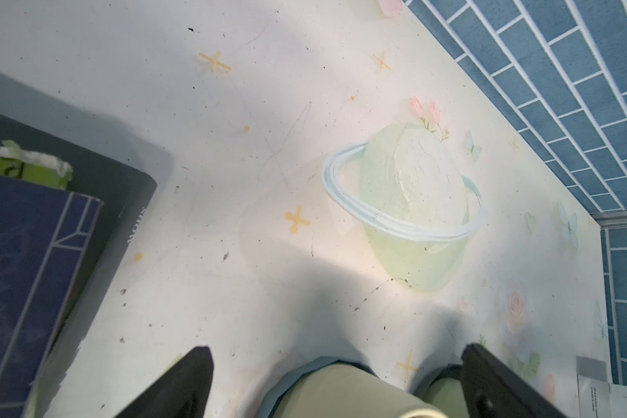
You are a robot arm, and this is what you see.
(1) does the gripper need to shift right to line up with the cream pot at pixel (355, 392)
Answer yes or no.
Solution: yes
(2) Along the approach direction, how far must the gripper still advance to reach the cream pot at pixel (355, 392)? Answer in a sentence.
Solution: Counting only the direction the gripper points, the cream pot at pixel (355, 392) is ahead of the jaw tips by 32mm.
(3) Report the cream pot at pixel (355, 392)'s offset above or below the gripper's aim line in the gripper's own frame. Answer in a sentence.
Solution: In the gripper's own frame, the vertical correction needed to align with the cream pot at pixel (355, 392) is 83mm down.
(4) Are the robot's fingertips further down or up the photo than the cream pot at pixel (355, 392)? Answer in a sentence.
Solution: In the photo, the robot's fingertips appear further up.
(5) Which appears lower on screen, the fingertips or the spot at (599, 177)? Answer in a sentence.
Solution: The fingertips are lower in the picture.
